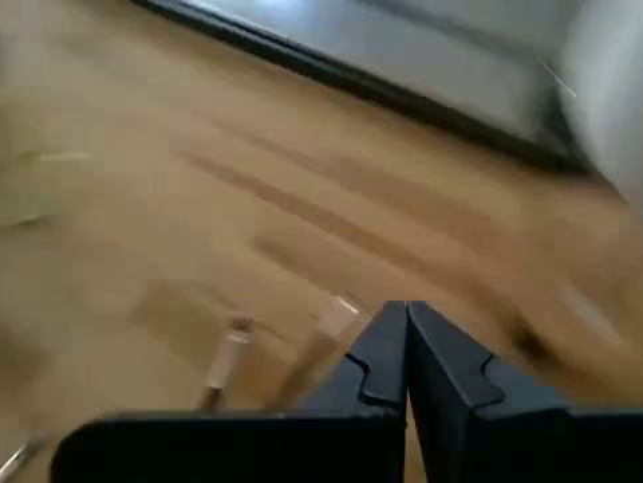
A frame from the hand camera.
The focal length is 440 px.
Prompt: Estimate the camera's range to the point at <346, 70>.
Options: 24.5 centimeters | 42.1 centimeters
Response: 42.1 centimeters

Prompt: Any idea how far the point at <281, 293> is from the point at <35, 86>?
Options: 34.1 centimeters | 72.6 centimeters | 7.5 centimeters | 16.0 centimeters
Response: 34.1 centimeters

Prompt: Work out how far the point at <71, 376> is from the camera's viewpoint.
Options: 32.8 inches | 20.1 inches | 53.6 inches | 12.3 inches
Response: 12.3 inches

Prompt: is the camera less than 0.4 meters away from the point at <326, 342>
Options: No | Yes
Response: Yes

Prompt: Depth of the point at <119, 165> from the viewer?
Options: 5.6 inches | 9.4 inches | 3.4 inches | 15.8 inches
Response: 15.8 inches

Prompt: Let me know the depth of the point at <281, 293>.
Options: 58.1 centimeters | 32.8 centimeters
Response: 32.8 centimeters

